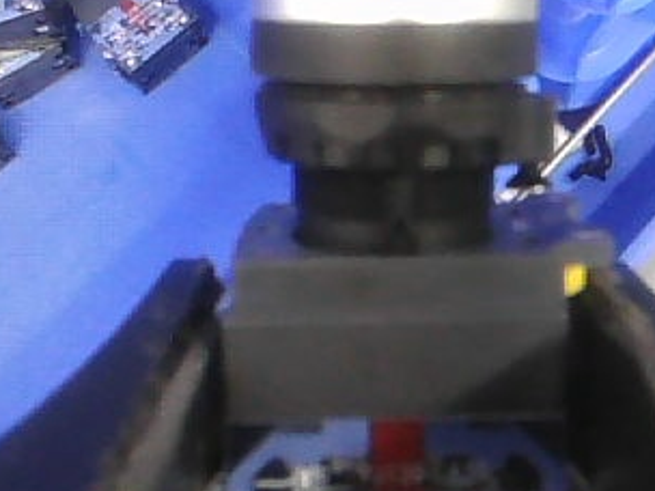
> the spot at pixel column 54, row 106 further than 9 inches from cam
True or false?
true
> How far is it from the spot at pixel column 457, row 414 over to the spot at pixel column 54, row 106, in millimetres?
That's roughly 329 millimetres.
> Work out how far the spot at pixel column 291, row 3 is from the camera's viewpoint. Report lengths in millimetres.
The spot at pixel column 291, row 3 sits about 98 millimetres away.
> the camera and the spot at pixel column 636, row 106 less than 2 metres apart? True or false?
true
